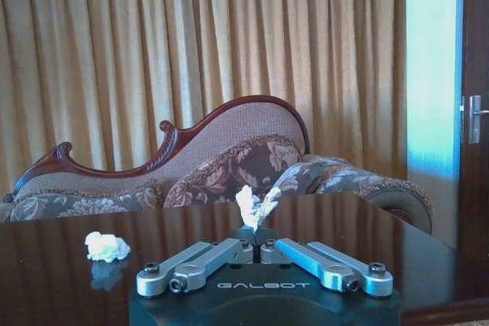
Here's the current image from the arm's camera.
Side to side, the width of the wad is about 3.9 cm.
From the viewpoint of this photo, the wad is 48.8 cm away.
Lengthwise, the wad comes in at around 6.4 cm.
